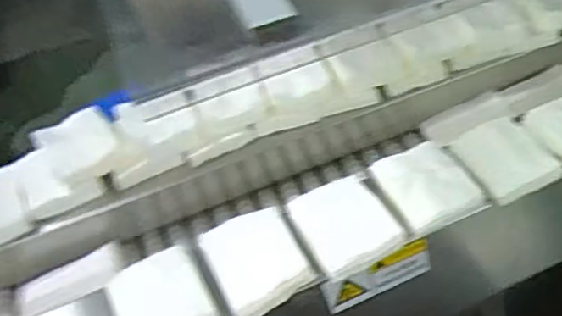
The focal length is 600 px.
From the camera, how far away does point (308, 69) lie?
0.680 m

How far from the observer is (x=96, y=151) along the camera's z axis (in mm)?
703

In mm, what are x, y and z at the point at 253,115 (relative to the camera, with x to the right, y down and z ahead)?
(-25, -44, 690)

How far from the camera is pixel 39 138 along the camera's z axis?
2.344ft

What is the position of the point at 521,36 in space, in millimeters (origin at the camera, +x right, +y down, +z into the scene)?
(282, -144, 680)

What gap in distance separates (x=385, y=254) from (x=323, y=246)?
58mm

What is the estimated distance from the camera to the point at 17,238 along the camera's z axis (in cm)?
69.2

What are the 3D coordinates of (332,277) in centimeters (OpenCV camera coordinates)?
(4.5, 10.4, 51.7)

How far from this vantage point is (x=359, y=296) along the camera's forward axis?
553 mm

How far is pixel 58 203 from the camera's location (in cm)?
68.0

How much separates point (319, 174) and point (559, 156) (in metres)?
0.287

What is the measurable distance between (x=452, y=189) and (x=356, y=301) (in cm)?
14.1

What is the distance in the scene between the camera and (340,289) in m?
0.540

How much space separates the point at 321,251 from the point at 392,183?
9.2cm

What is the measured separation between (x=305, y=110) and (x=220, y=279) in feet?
0.770

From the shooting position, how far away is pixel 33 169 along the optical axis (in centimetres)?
70.0

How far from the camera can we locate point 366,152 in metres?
0.734
